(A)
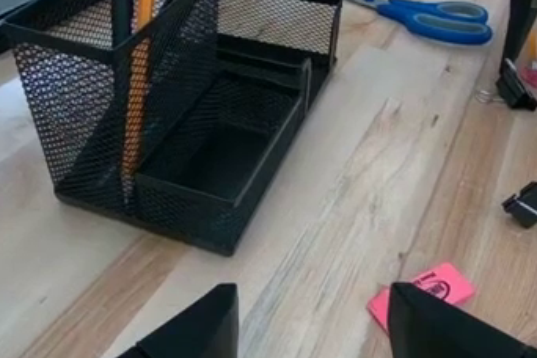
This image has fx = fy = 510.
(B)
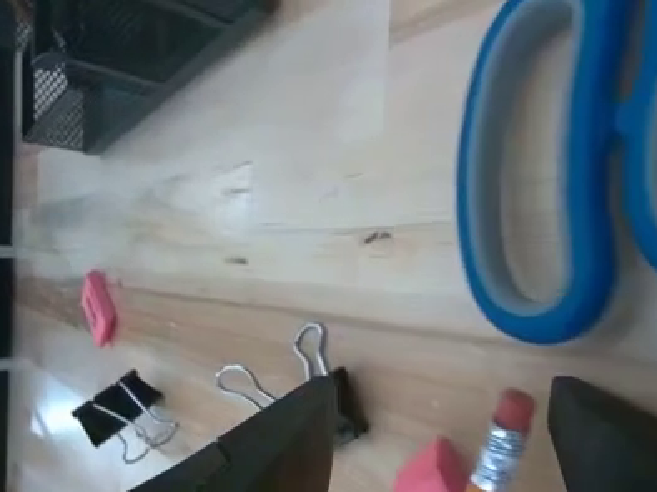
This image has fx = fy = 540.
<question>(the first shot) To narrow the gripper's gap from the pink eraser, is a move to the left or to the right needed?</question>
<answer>right</answer>
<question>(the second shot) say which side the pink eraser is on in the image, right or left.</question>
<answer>left</answer>
